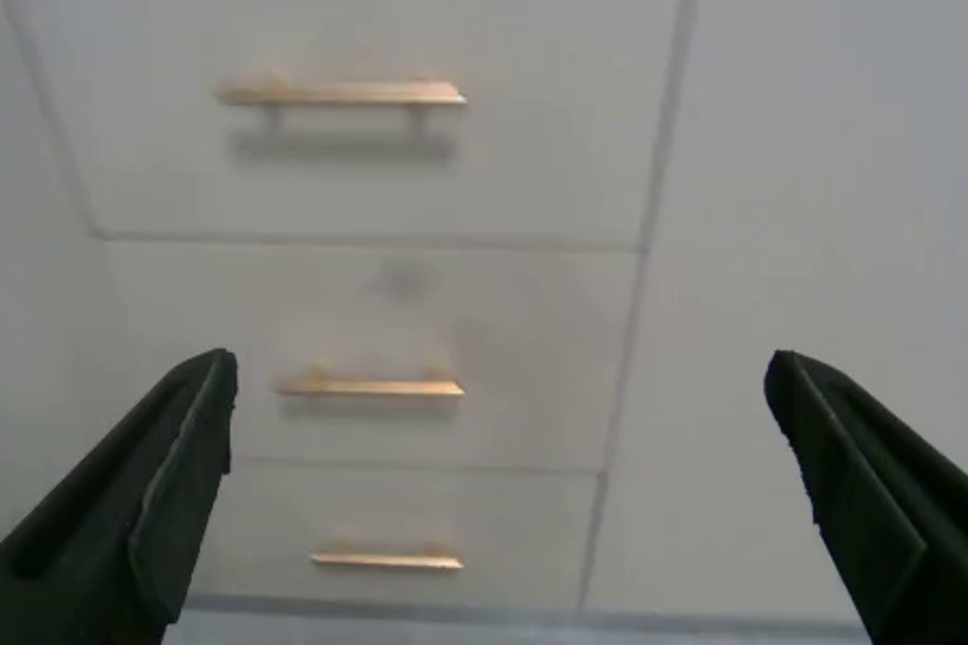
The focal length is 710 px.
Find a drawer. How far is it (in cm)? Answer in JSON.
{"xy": [517, 164], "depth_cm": 46.8}
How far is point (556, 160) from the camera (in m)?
0.466
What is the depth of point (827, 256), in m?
0.507
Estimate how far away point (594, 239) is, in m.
0.501
